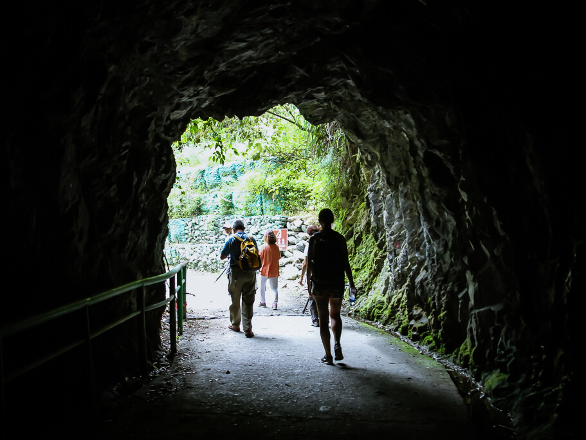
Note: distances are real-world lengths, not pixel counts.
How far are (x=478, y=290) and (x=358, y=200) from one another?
683 cm

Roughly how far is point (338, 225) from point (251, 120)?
389cm

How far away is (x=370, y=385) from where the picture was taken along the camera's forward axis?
4.67 meters

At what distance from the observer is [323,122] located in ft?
27.3

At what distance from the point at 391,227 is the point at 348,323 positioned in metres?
2.06

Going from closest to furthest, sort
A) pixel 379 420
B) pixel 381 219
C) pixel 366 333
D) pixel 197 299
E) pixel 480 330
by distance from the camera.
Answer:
pixel 379 420 < pixel 480 330 < pixel 366 333 < pixel 381 219 < pixel 197 299

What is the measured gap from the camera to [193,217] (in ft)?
75.6

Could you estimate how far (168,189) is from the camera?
6.26 metres

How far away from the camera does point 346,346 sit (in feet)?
20.6

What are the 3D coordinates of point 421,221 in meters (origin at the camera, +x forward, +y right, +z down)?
(7.13, 2.10, 0.03)

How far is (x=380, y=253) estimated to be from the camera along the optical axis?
10128mm

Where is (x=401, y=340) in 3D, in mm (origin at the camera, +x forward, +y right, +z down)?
(7018, 1737, 1934)

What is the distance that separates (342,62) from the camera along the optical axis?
5865 millimetres

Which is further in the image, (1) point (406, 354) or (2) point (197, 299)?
(2) point (197, 299)

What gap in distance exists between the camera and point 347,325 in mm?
8103

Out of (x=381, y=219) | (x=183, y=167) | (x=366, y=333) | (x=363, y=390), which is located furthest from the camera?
(x=183, y=167)

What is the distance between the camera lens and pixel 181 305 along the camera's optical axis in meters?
6.65

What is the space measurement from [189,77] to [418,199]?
388 cm

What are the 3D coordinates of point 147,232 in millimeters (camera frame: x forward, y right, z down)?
(5676, -1916, 161)

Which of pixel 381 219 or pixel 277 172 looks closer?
pixel 381 219

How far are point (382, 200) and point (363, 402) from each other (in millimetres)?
5378

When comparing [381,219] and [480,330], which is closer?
[480,330]

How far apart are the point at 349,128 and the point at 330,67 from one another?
207 cm
